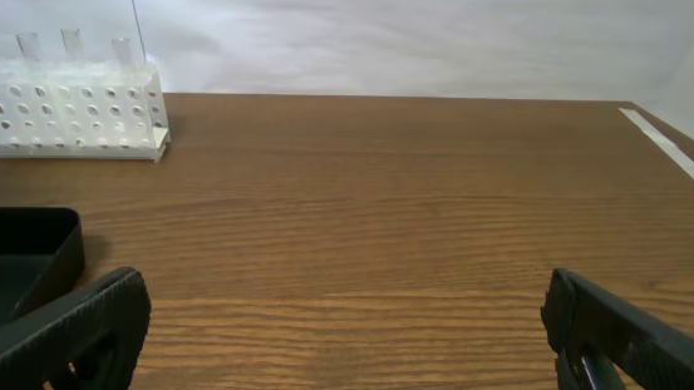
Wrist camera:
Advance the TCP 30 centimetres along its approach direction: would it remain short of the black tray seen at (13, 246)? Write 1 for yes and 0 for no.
0
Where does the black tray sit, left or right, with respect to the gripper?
Left, judging by the image.
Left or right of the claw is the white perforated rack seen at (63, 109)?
Hmm, left.
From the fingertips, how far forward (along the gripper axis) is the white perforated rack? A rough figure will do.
That'd be 29 centimetres.
